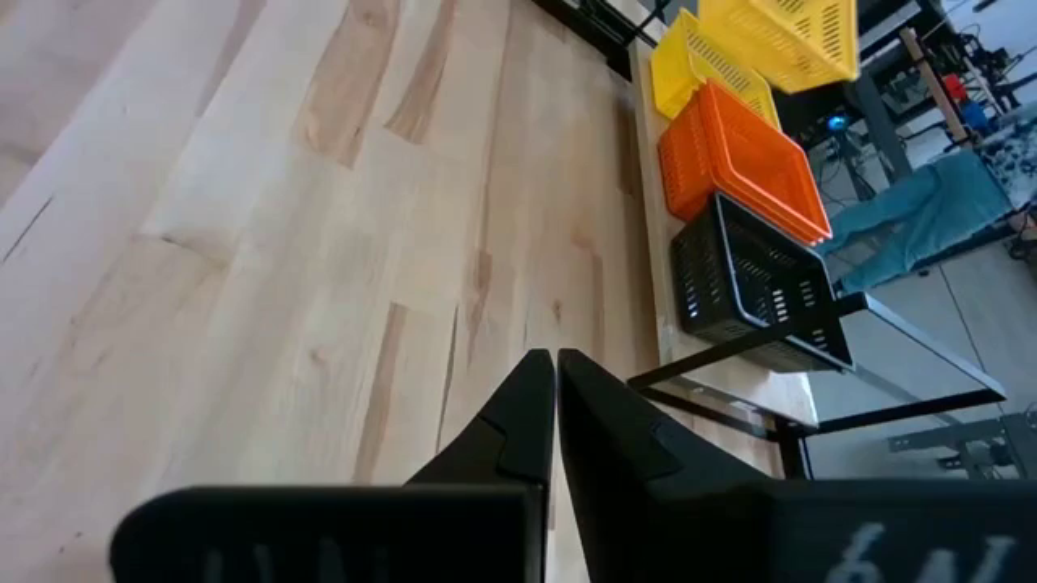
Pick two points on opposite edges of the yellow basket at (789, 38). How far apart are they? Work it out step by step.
Actual span ≈ 11.4 cm
Opposite edges: (721, 46), (856, 46)
Span in the image = 856 − 721 = 135 px
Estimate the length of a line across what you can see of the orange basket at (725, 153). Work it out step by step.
Actual span ≈ 16.4 cm
Opposite edges: (669, 128), (816, 242)
Span in the image = √((816 − 669)² + (242 − 128)²) = 186 px
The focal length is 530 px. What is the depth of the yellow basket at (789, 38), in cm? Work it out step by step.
Depth = focal length × actual span ÷ span in the image = 530 × 11.4 ÷ 135 = 44.8 cm
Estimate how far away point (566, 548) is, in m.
0.32
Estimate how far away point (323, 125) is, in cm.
34.0
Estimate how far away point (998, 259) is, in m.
3.52
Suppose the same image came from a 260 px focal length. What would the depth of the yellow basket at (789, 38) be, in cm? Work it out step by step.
Depth = focal length × actual span ÷ span in the image = 260 × 11.4 ÷ 135 = 22.0 cm
